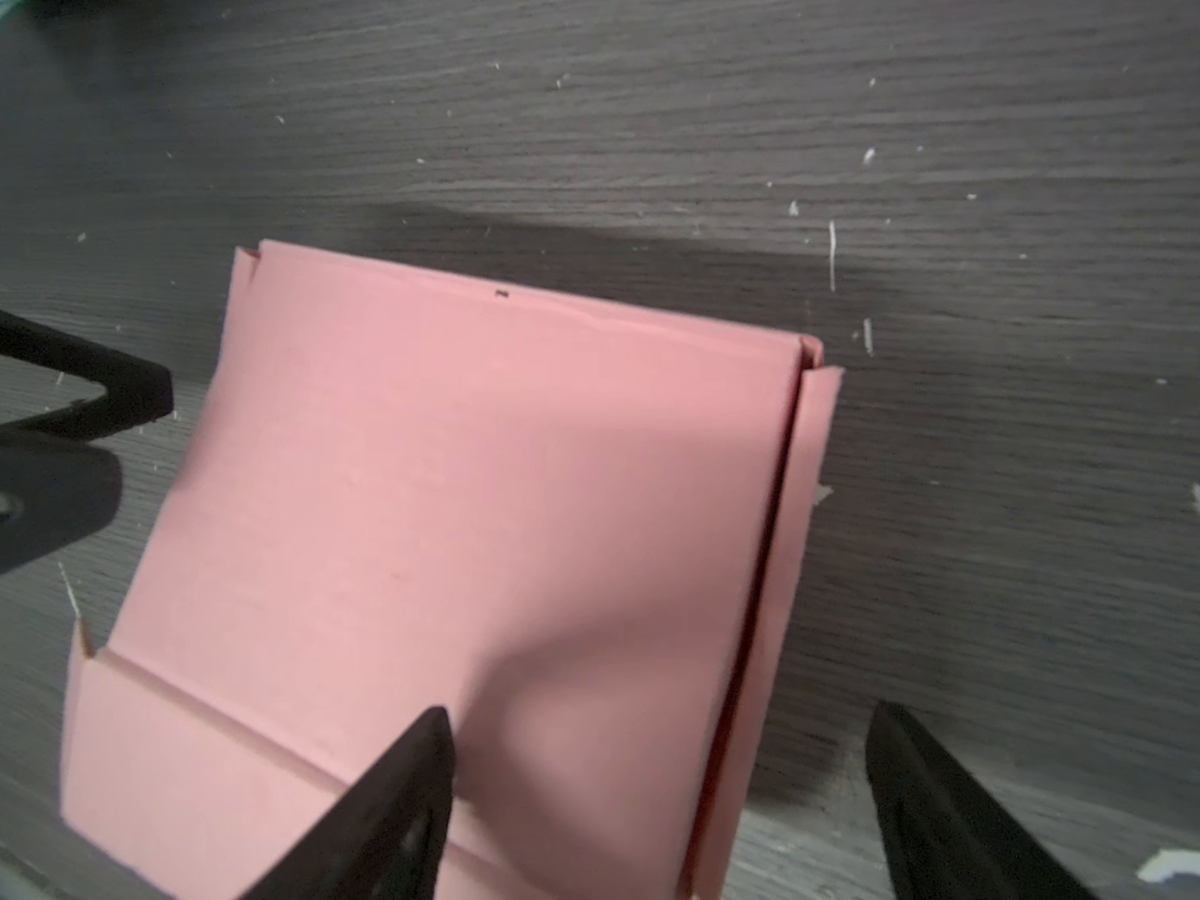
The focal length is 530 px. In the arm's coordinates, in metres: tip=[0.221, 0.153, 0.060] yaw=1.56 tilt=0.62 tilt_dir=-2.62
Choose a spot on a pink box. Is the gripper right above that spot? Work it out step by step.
Pink box: at (485, 513)
Where the gripper would land: (675, 731)
Gap right in the image ~ -0.038 m
Gap up in the image ~ 0.035 m
Image right, in the arm's axes = (cos(yaw), sin(yaw)) = (cos(1.56), sin(1.56)) = (0.011, 1.000)
Image up, in the arm's axes = (-sin(yaw), cos(yaw)) = (-1.000, 0.011)
Move = gap right * image right + gap up * image up = -0.038 * (0.011, 1.000) + 0.035 * (-1.000, 0.011) = (-0.035, -0.038) m
New position = tip + move = (0.221, 0.153) + (-0.035, -0.038) = (0.186, 0.115) m
Length of the move = sqrt((-0.035)**2 + (-0.038)**2) = 0.052 m
Lined up (within 0.02 m)? 0.052 >= 0.02, so no
